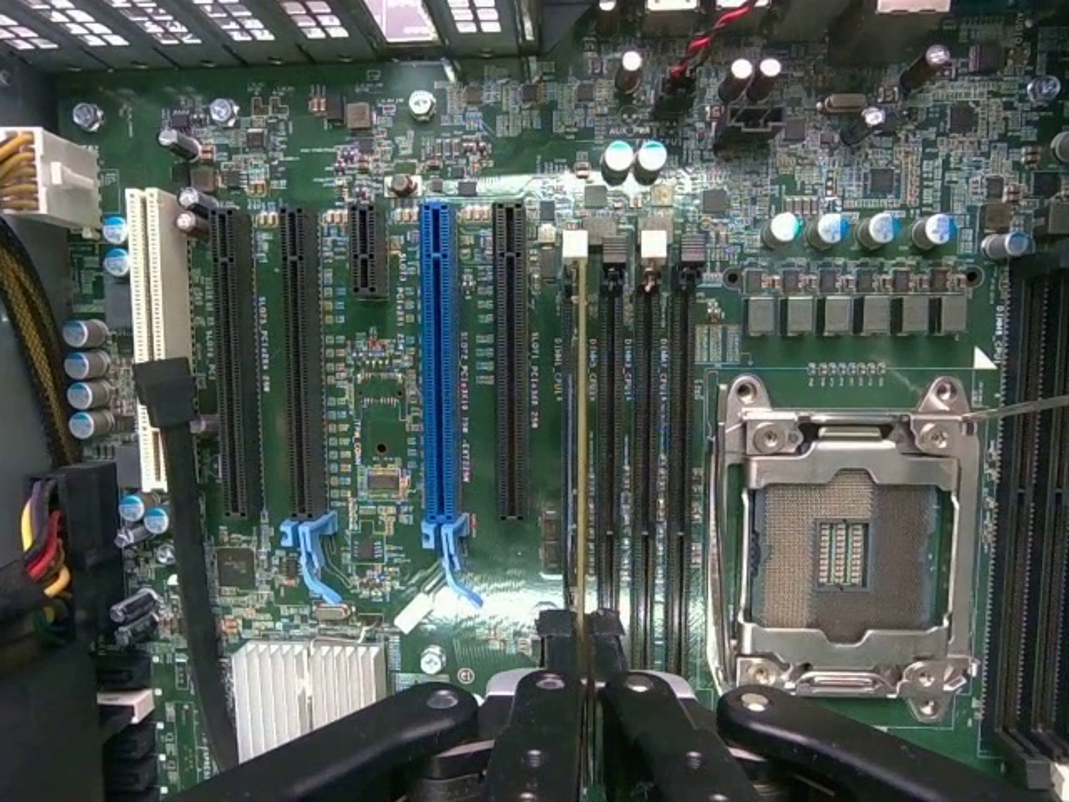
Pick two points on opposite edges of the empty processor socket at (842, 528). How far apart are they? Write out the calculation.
Real size ≈ 8.4 cm
Endpoints: (838, 695), (846, 409)
Apparent size = √((846 - 838)² + (695 - 409)²) = 286 px
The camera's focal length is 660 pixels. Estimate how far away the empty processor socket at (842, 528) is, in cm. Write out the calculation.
Depth = focal length · real size / apparent size = 660 · 8.4 / 286 = 19.4 cm
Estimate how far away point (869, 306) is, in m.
0.180
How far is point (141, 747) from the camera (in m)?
0.205
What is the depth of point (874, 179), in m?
0.182
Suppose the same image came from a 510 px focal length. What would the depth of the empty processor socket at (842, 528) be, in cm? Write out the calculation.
Depth = focal length · real size / apparent size = 510 · 8.4 / 286 = 15.0 cm
